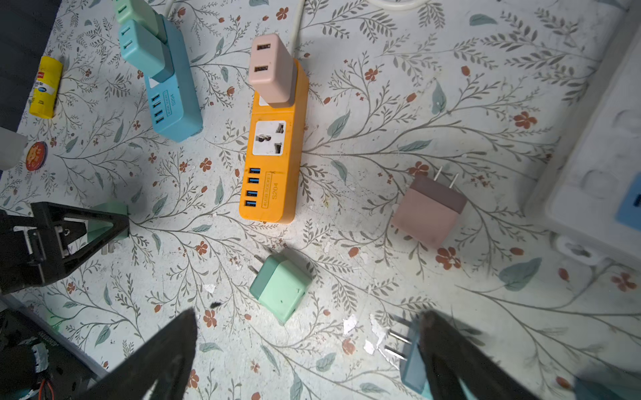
Question: A hand sweeping in sideways from the right side of the frame would come level with which one first, the blue plug at (411, 367) or the orange power strip at (274, 156)?
Answer: the blue plug

Question: If you trim the photo inward from its left edge, which gets cut off first, the blue plug at (411, 367) or the orange power strip at (274, 156)?
Answer: the orange power strip

